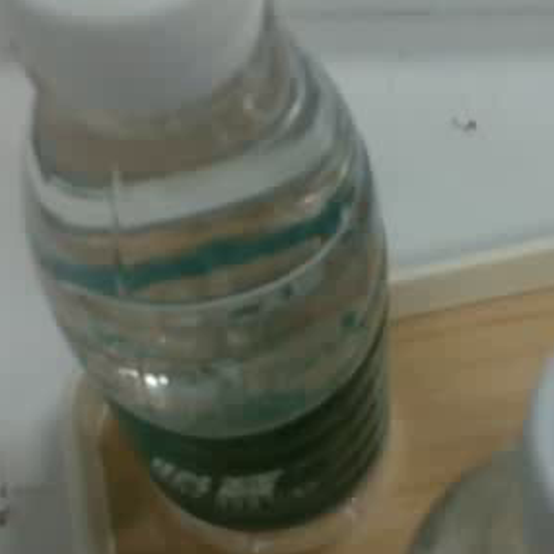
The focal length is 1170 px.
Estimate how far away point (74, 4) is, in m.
0.13
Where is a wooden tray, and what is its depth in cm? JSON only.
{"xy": [467, 364], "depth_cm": 31.4}
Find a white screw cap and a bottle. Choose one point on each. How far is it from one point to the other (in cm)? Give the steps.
White screw cap: at (135, 18), depth ≈ 13.2 cm
Bottle: at (205, 212), depth ≈ 16.4 cm
Difference across the image ≈ 1.7 cm
Depth difference = 16.4 - 13.2 = 3.2 cm
Distance = √(difference across the image² + depth difference²) = √(1.7² + 3.2²) = 3.6 cm
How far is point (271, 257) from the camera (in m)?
0.18
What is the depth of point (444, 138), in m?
0.34
